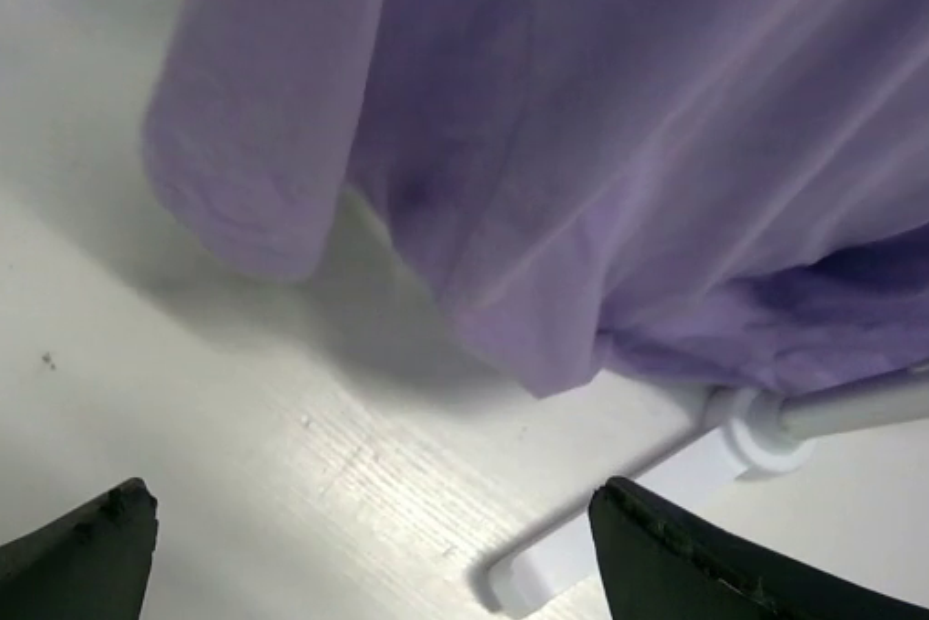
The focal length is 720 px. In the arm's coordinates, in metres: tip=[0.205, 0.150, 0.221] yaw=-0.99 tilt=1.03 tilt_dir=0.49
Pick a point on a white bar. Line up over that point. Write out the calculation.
White bar: at (913, 394)
Spot straight below the gripper: (314, 504)
Error right in the picture ≈ 0.247 m
Error up in the picture ≈ 0.041 m
Picture right, in the arm's axes = (cos(yaw), sin(yaw)) = (cos(-0.99), sin(-0.99)) = (0.549, -0.836)
Picture up, in the arm's axes = (-sin(yaw), cos(yaw)) = (0.836, 0.549)
Move = error right × picture right + error up × picture up = 0.247 × (0.549, -0.836) + 0.041 × (0.836, 0.549) = (0.170, -0.184) m
New position = tip + move = (0.205, 0.150) + (0.170, -0.184) = (0.375, -0.034) m
Distance to move = √(0.170² + (-0.184)²) = 0.251 m
Already lined up (within 0.02 m)? 0.251 ≥ 0.02, so no
